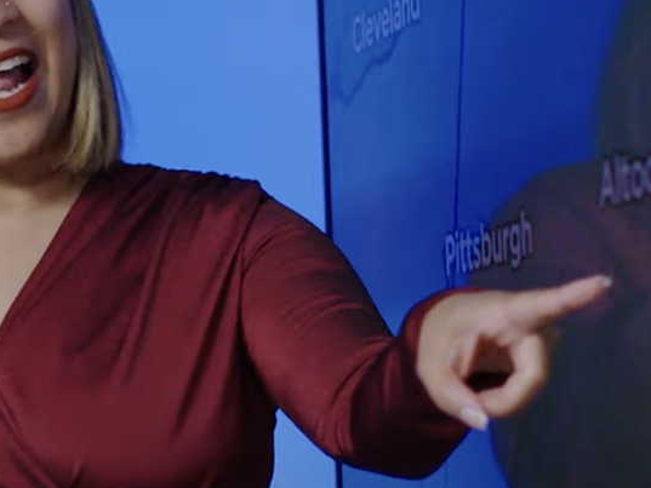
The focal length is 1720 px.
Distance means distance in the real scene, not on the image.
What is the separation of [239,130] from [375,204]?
0.65 feet

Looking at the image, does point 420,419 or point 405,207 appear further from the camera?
point 405,207

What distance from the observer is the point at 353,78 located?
7.26 ft

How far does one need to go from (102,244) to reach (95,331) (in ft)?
0.30

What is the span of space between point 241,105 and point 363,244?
0.24 m

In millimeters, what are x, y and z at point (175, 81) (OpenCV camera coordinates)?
(-183, -198, 2095)

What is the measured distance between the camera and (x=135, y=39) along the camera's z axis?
2094 mm

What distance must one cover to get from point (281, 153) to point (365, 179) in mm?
113

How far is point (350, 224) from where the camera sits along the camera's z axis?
7.36 feet

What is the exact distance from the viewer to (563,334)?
5.56 ft

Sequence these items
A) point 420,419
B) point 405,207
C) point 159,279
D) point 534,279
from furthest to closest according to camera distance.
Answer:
point 405,207 → point 534,279 → point 159,279 → point 420,419

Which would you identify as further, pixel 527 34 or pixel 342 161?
pixel 342 161

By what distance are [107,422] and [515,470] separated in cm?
63

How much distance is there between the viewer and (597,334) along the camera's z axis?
1630 millimetres

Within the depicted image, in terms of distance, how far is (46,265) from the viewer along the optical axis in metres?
1.44

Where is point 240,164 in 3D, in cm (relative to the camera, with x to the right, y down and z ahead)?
(-10, -10, 212)

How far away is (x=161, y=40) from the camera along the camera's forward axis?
2105mm

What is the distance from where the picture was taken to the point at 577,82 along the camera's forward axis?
5.49 ft

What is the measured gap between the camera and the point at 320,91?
7.38ft

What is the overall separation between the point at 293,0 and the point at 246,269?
0.87 meters

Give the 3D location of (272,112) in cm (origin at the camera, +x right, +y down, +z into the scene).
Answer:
(-7, -17, 220)

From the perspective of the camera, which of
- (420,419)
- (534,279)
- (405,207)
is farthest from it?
(405,207)

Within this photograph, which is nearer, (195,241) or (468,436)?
(195,241)
